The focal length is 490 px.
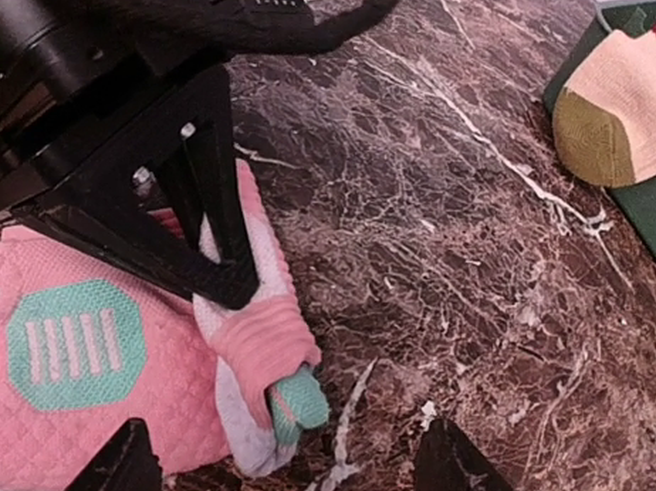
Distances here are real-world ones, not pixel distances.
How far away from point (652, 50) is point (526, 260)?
0.169 meters

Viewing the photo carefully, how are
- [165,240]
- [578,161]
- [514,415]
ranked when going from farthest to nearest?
[578,161], [514,415], [165,240]

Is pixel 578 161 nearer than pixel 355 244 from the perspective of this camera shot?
No

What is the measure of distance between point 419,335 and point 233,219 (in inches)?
3.94

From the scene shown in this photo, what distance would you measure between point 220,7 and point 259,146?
12.4cm

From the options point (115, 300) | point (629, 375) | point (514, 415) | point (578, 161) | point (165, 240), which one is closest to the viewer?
point (165, 240)

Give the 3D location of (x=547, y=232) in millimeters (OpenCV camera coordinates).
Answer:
(126, -8, 260)

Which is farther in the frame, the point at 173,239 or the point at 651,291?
the point at 651,291

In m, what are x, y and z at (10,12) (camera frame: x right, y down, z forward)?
(-0.071, -0.055, 0.086)

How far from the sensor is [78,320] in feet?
0.483

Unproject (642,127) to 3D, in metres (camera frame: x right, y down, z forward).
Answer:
(0.183, -0.069, 0.238)

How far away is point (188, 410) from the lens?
0.505 feet

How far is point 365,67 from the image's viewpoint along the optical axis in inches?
10.88

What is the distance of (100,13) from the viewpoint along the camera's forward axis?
80mm

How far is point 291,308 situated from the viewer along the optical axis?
0.541 feet

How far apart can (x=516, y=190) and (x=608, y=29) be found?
0.376ft

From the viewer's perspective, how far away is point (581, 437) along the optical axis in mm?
209

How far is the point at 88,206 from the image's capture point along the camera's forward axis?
0.105m

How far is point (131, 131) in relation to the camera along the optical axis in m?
0.112

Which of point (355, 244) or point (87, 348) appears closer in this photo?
point (87, 348)

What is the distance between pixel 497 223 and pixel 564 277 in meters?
0.050

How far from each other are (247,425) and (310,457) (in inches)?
1.38

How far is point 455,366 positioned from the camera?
0.206 meters
